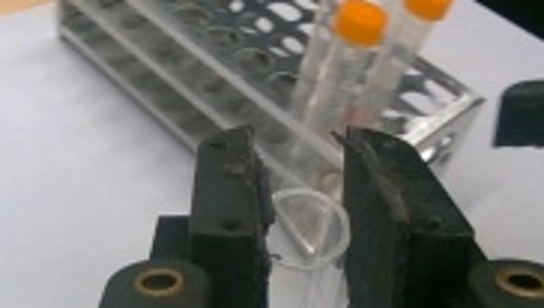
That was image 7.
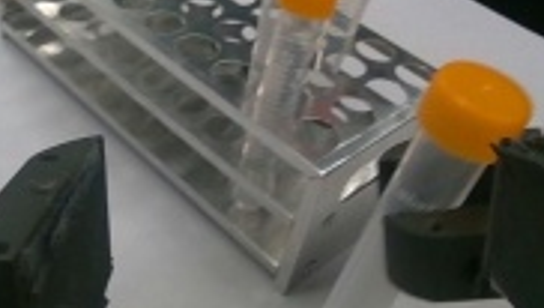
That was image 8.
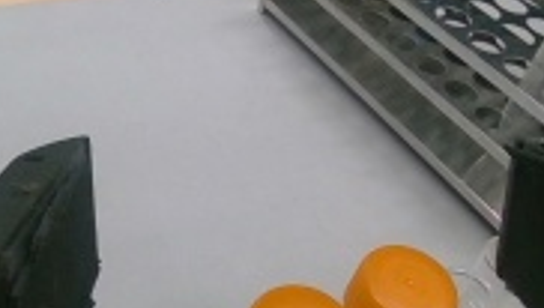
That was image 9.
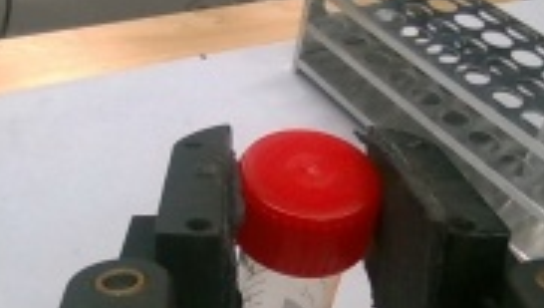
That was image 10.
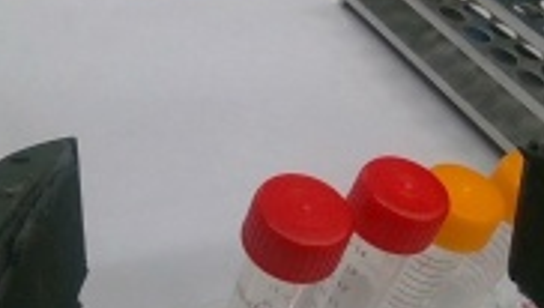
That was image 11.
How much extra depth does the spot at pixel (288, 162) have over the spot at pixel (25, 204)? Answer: 26.3cm
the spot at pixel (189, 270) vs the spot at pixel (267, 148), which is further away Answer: The spot at pixel (267, 148)
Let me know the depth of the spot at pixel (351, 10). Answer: 48.6cm
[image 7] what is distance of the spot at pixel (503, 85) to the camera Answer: 49.6cm
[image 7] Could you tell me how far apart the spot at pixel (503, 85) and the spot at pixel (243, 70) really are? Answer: 25.8cm
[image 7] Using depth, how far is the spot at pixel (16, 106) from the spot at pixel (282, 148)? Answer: 16.6cm
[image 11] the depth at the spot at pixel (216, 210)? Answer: 30.0cm
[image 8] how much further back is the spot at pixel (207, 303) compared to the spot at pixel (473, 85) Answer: 14.0cm
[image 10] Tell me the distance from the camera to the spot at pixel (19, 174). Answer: 35.4cm
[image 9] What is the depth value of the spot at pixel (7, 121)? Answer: 31.3cm
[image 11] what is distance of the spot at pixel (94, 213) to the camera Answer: 27.9cm
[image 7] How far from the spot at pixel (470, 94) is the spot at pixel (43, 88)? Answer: 24.6cm
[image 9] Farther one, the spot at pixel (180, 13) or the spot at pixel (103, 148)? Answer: The spot at pixel (180, 13)
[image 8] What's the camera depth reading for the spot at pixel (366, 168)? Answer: 26.8cm
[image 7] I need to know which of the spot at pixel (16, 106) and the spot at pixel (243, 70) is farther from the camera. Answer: The spot at pixel (16, 106)
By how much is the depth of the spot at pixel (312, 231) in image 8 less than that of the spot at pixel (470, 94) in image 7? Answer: 7.9cm
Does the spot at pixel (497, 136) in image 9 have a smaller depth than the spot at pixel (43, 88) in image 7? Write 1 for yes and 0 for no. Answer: 1
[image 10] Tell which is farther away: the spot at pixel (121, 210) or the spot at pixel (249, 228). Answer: The spot at pixel (121, 210)
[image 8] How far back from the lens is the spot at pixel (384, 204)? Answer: 15.7cm
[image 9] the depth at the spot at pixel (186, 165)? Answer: 31.8cm
